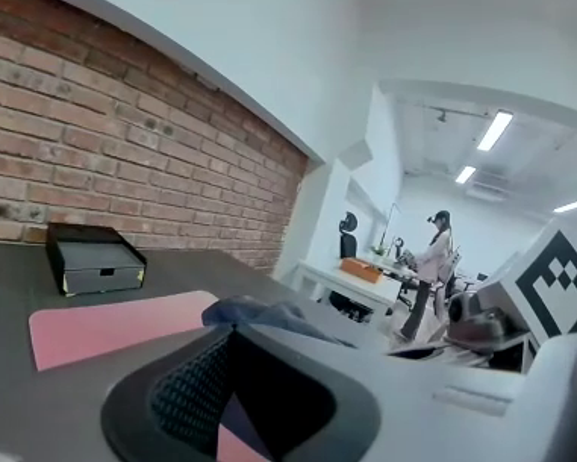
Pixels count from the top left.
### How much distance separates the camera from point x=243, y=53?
The depth is 26.8 in.

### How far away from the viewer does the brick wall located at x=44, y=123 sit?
I'd say 13.1 in.

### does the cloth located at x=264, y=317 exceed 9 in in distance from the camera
no

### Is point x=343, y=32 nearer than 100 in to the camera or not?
yes

